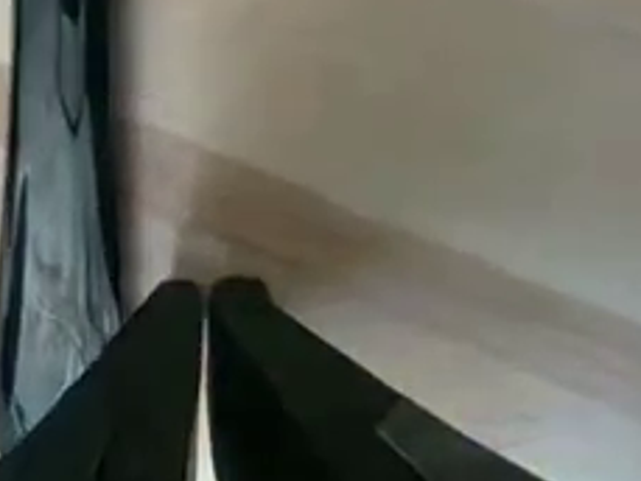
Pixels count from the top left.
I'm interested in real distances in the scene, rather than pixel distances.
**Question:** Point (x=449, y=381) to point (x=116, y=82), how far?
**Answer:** 5.1 cm

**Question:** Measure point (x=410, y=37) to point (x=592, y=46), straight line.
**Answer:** 1.5 cm

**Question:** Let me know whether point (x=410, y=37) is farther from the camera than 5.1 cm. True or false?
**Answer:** True

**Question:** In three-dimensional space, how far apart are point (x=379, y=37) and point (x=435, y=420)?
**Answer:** 3.4 cm

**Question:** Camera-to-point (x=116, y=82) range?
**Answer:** 9.3 cm

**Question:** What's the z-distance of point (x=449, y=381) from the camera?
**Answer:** 11.0 cm

